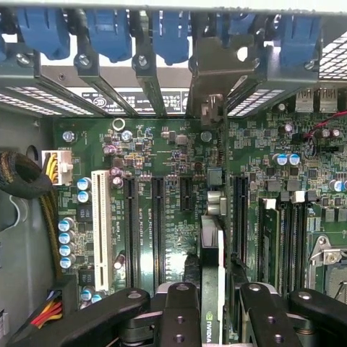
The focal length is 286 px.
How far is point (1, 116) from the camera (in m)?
0.15
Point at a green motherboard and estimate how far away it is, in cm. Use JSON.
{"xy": [171, 188], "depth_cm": 21.4}
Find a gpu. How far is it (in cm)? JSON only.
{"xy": [212, 253], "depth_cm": 13.1}
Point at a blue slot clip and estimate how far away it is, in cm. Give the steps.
Location: (106, 32)
Edges: (90, 38), (128, 31)
Size in pixels = √((128 - 90)² + (38 - 31)²) = 39 px
Physical size ≈ 1.2 cm
Distance = focal length · physical size / size in pixels = 286 · 1.2 / 39 = 8.8 cm
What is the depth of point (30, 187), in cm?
15.3
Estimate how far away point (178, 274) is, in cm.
21.8
